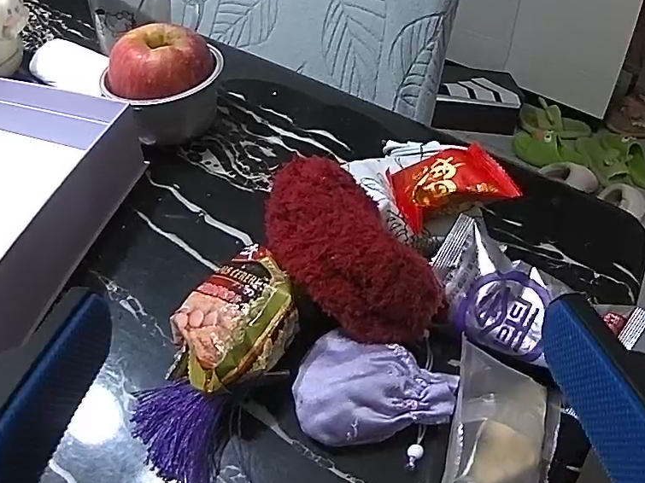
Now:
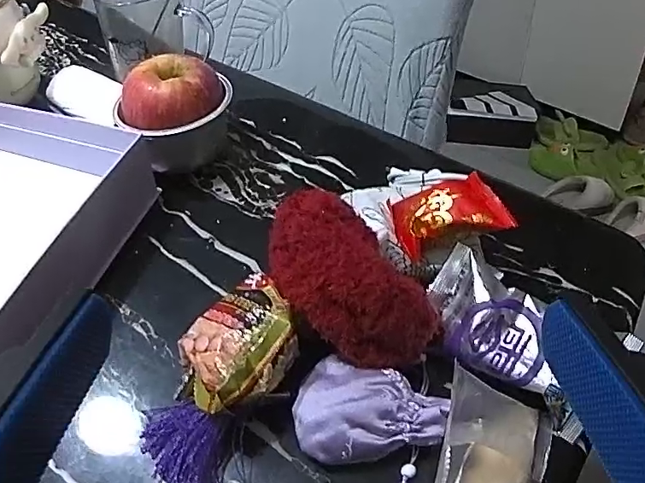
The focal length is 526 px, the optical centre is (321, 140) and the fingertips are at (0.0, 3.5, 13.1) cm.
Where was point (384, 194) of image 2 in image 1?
[383, 165]
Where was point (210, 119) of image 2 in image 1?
[201, 89]
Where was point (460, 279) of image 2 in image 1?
[463, 251]
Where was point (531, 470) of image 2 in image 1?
[542, 449]
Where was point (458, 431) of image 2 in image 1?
[469, 407]
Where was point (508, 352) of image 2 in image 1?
[515, 326]
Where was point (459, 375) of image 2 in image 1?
[467, 349]
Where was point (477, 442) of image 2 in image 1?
[490, 418]
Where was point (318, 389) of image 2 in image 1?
[319, 366]
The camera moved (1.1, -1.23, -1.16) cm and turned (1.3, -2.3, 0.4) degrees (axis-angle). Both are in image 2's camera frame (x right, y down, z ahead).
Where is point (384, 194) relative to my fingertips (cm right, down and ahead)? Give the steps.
Match in image 1: (383, 165)
Lens distortion: small
With the camera's turn undone = (383, 165) rotated by (-1.3, 2.3, -0.4) degrees = (405, 177)
Parallax in x = 405 - 384 = 21 px
Pixels from centre = 405 - 321 = 84 px
Depth = (focal length * move right - pixels from centre * move ahead) / parallax = (526 * 1.1 - 84 * (-1.16)) / 21 = (578.6 - (-97.44)) / 21 = 676.04 / 21 = 32.2 cm
Right of the camera = (x - centre x) * depth / focal length = (384 - 321) * 32.2 / 526 = 3.9 cm
Down from the camera = (y - centre y) * depth / focal length = (194 - 140) * 32.2 / 526 = 3.3 cm
From the fingertips = (right, down, depth) - fingertips = (3.9, 3.3, 32.2) - (0.0, 3.5, 13.1) = (3.9, -0.2, 19.1) cm
Would the fingertips close on that exact spot? no
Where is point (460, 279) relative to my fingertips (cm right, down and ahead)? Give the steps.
Match in image 1: (463, 251)
Lens distortion: small
With the camera's turn undone = (463, 251) rotated by (-1.3, 2.3, -0.4) degrees = (488, 264)
Parallax in x = 488 - 460 = 28 px
Pixels from centre = 488 - 321 = 167 px
Depth = (focal length * move right - pixels from centre * move ahead) / parallax = (526 * 1.1 - 167 * (-1.16)) / 28 = (578.6 - (-193.72)) / 28 = 772.32 / 28 = 27.6 cm
Right of the camera: about 7.7 cm
Down from the camera: about 7.7 cm
From the fingertips = (right, down, depth) - fingertips = (7.7, 7.7, 27.6) - (0.0, 3.5, 13.1) = (7.7, 4.2, 14.5) cm
Would the fingertips close on that exact spot? no
